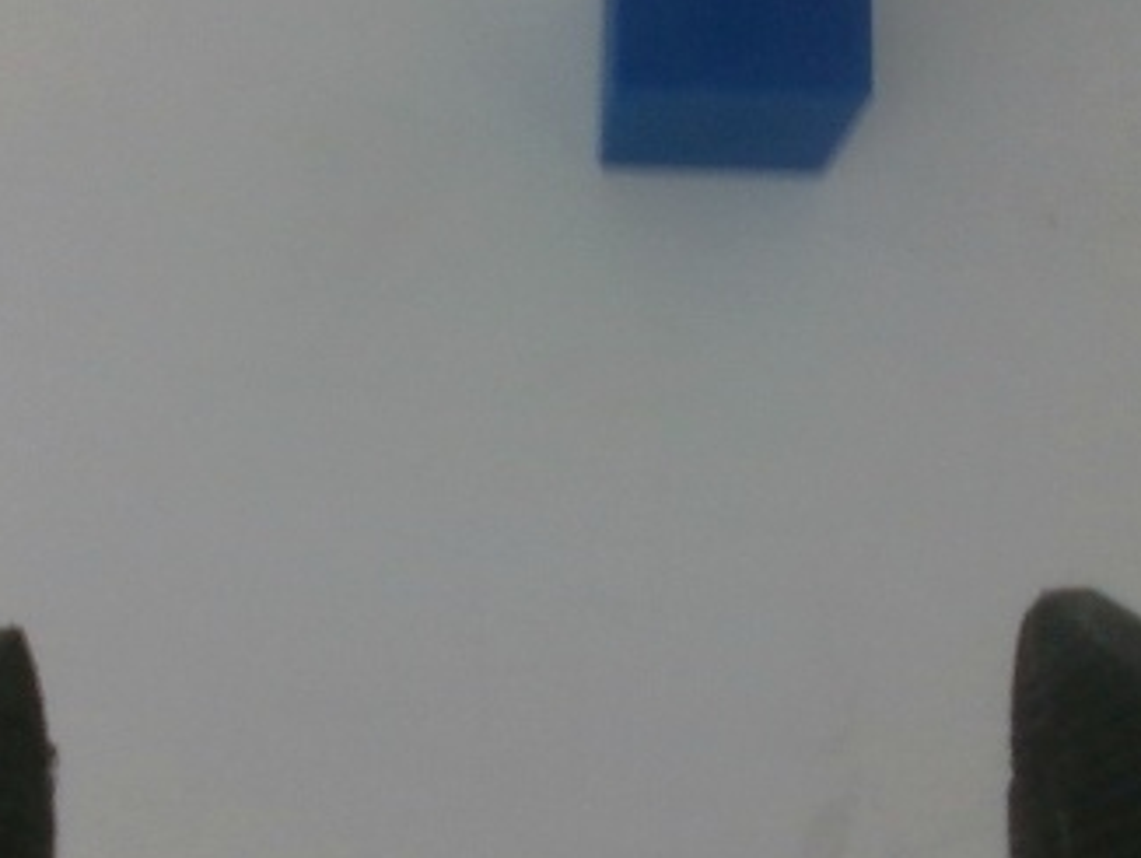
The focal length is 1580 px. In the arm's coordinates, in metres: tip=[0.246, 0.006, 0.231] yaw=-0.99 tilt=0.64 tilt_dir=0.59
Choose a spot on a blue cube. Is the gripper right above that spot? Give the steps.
Blue cube: at (736, 12)
Where the gripper would land: (551, 728)
Error right in the picture ≈ 0.042 m
Error up in the picture ≈ 0.129 m
Picture right, in the arm's axes = (cos(yaw), sin(yaw)) = (cos(-0.99), sin(-0.99)) = (0.549, -0.836)
Picture up, in the arm's axes = (-sin(yaw), cos(yaw)) = (0.836, 0.549)
Move = error right * picture right + error up * picture up = 0.042 * (0.549, -0.836) + 0.129 * (0.836, 0.549) = (0.131, 0.036) m
New position = tip + move = (0.246, 0.006) + (0.131, 0.036) = (0.377, 0.042) m
Length of the move = sqrt(0.131^2 + 0.036^2) = 0.136 m
Lined up (within 0.02 m)? 0.136 >= 0.02, so no
